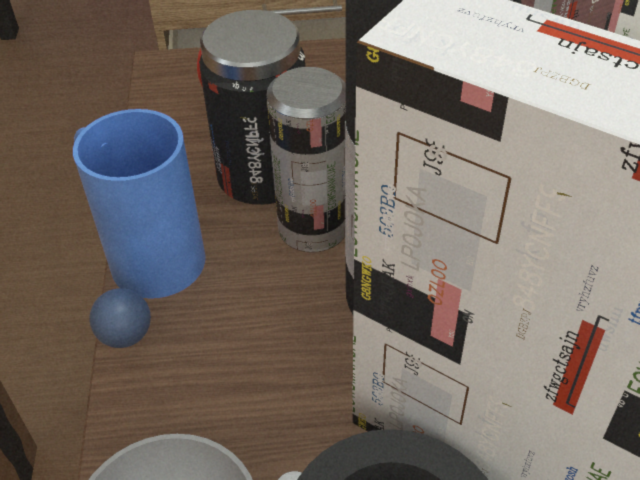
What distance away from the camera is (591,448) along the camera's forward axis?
385 mm

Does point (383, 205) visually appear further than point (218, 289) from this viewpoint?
No

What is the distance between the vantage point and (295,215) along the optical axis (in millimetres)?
581

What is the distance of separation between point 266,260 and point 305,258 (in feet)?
0.095

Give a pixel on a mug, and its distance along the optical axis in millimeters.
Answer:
(142, 205), 519 millimeters

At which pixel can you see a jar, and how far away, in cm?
[241,96], 56.3 cm

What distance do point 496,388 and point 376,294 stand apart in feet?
0.242

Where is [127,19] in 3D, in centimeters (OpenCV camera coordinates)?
(-51.7, -59.3, 220.3)

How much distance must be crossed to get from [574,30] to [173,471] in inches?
13.06

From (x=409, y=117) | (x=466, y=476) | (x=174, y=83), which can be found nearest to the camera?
(x=409, y=117)

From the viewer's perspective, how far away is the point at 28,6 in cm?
225.9

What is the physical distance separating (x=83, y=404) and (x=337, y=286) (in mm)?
936

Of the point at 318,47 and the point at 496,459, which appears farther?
the point at 318,47

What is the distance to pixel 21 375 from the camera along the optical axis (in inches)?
56.46

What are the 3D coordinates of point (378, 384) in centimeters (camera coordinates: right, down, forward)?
(3.3, 8.2, 46.3)

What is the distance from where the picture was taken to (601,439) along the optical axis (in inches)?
14.80

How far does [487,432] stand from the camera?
42.8 cm

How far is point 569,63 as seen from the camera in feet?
0.968

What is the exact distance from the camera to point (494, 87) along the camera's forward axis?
0.940 ft
